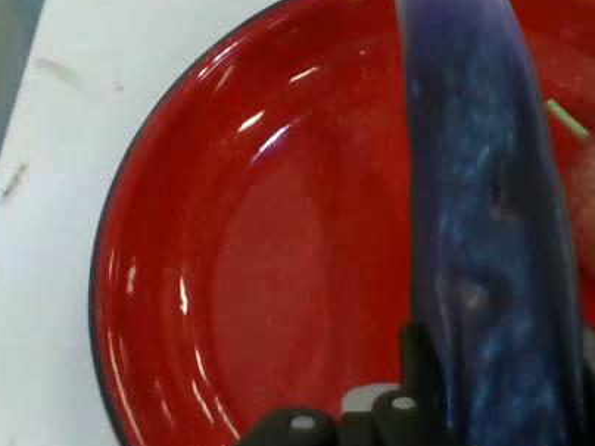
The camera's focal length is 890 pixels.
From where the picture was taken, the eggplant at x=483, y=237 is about one hundred sixty-four millimetres away.
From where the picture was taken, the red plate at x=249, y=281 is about three hundred forty-five millimetres away.
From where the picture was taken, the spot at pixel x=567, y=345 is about one hundred fifty-eight millimetres away.
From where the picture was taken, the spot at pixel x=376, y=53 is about three hundred sixty-four millimetres away.
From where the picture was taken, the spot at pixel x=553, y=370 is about one hundred fifty-seven millimetres away.
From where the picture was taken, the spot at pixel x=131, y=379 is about three hundred eleven millimetres away.
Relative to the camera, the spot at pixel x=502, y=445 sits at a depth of one hundred fifty-six millimetres.
